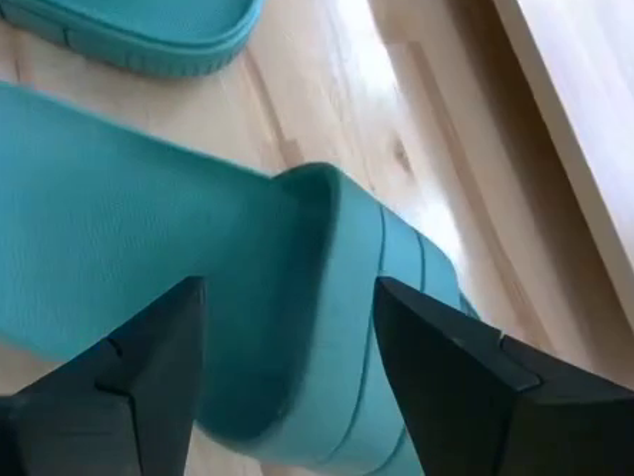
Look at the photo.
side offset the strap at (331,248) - 1.3 cm right
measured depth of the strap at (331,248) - 14.5 cm
